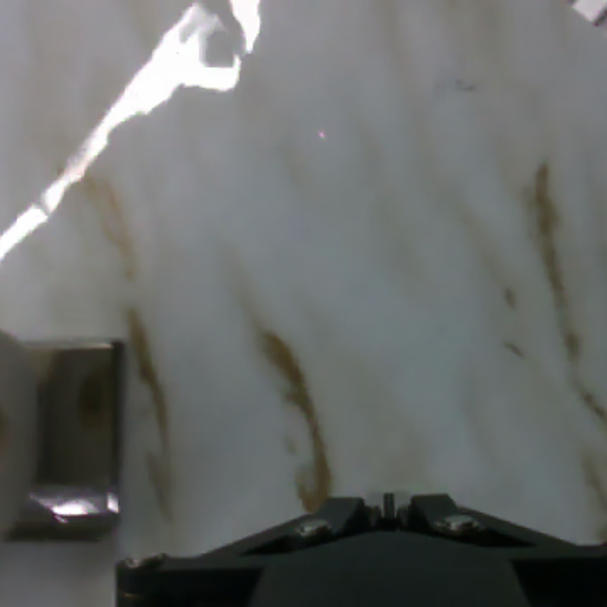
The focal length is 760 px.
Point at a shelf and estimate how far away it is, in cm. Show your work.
Location: (76, 429)
Endpoints: (63, 540), (70, 343)
Size in pixels = √((70 − 63)² + (540 − 343)²) = 197 px
Actual size ≈ 9.8 cm
Distance = focal length × actual size ÷ size in pixels = 760 × 9.8 ÷ 197 = 37.8 cm
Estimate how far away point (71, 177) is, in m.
0.40
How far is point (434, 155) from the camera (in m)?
0.37
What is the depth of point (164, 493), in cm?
37.7
